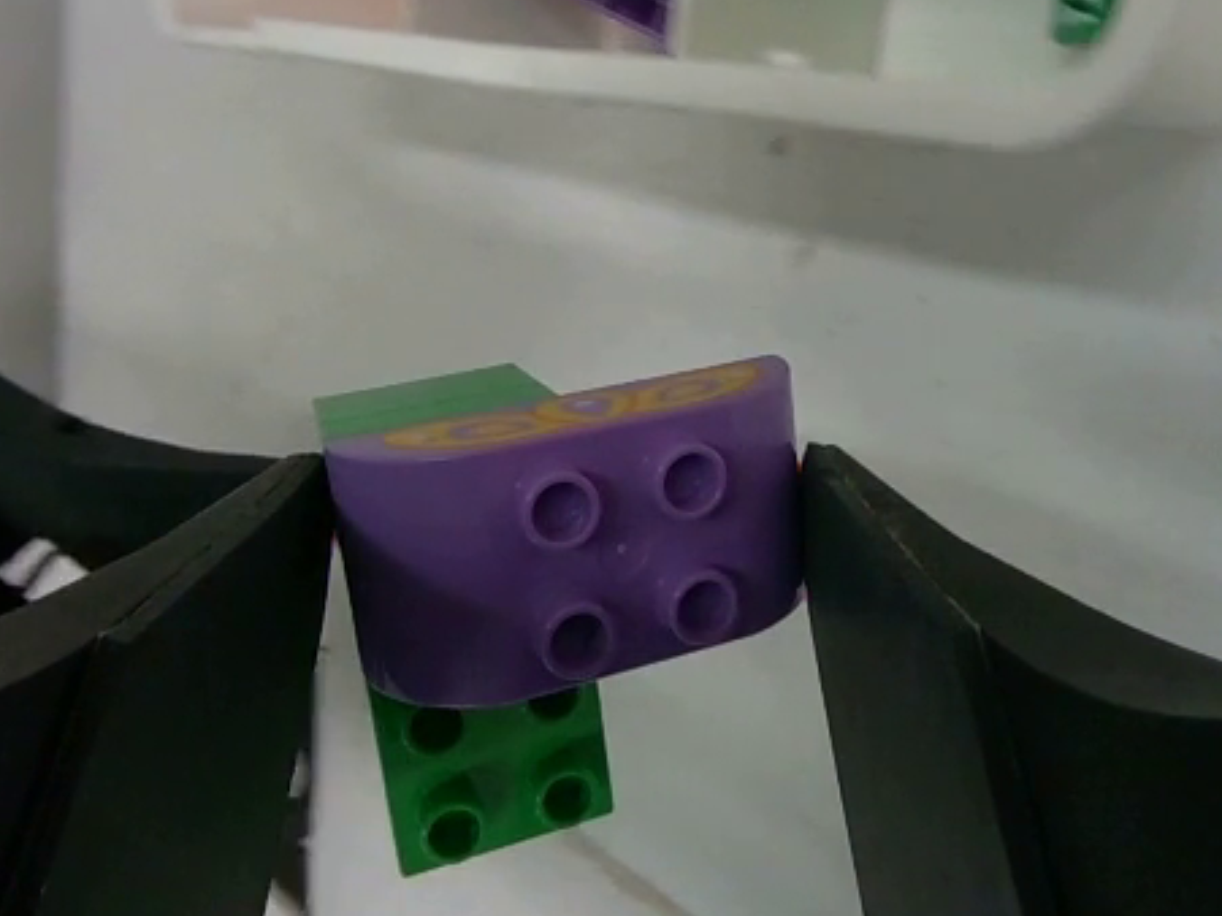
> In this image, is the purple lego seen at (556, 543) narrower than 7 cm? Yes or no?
Yes
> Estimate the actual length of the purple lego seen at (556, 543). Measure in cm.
5.7 cm
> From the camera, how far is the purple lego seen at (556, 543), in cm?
12.4 cm
